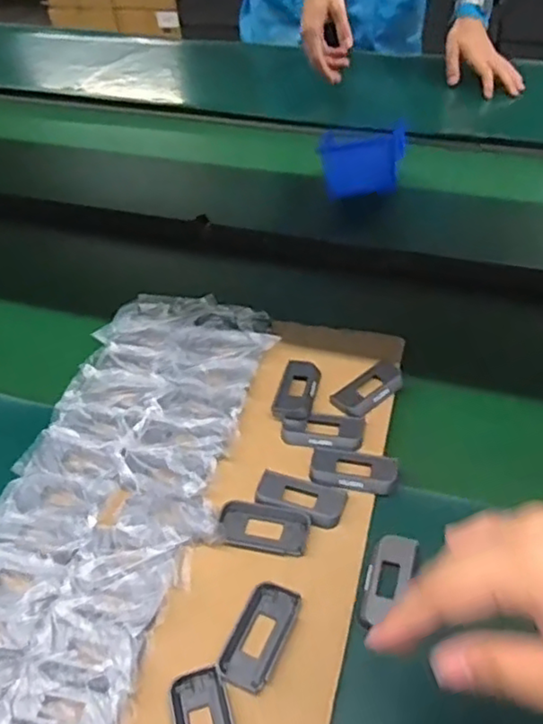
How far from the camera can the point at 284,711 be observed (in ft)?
1.424

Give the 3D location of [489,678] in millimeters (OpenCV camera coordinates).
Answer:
(88, 128, 257)

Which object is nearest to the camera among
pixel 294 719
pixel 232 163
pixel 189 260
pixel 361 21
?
pixel 294 719

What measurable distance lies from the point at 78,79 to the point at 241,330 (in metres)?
0.922

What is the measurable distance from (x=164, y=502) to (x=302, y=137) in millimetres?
711

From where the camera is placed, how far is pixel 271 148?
1.038 meters

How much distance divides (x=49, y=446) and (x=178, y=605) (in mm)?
200

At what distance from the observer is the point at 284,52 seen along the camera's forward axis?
4.495ft

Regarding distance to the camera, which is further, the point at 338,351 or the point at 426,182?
the point at 426,182

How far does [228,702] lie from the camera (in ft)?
1.442

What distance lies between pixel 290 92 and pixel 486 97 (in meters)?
0.460

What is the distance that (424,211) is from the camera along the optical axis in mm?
929

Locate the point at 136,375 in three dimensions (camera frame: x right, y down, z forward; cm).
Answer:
(-13.2, 1.4, 64.9)

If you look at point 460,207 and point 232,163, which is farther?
point 232,163

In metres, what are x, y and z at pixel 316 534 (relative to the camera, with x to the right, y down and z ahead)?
(0.037, 0.141, 0.525)

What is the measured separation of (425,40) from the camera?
1439 millimetres

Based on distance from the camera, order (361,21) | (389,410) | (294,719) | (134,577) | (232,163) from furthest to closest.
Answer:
(361,21)
(232,163)
(389,410)
(134,577)
(294,719)

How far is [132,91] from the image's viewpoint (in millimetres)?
1330

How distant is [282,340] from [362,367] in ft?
0.285

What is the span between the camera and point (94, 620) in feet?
1.569

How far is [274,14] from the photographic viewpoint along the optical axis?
4.399ft

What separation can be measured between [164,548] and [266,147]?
721mm

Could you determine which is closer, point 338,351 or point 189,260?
point 338,351
